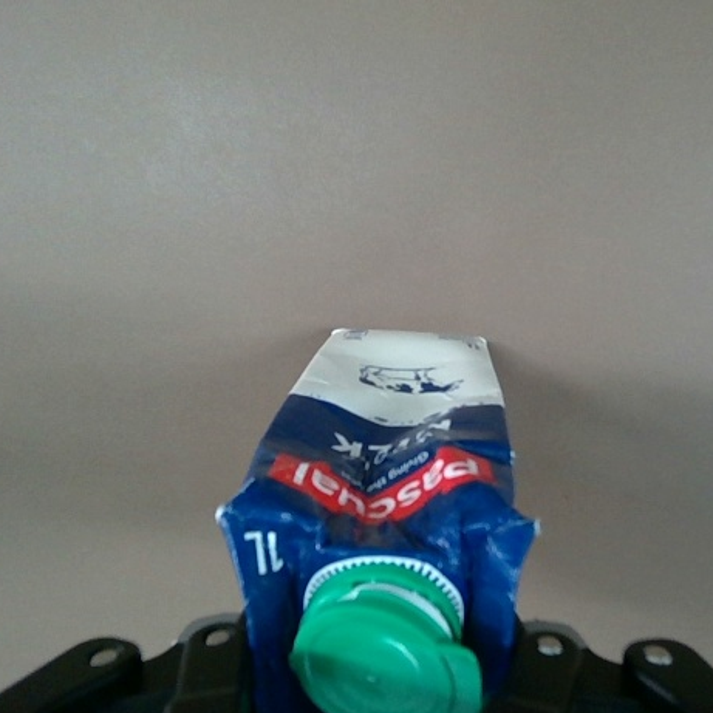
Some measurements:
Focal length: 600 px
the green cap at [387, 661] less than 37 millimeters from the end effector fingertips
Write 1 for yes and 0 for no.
0
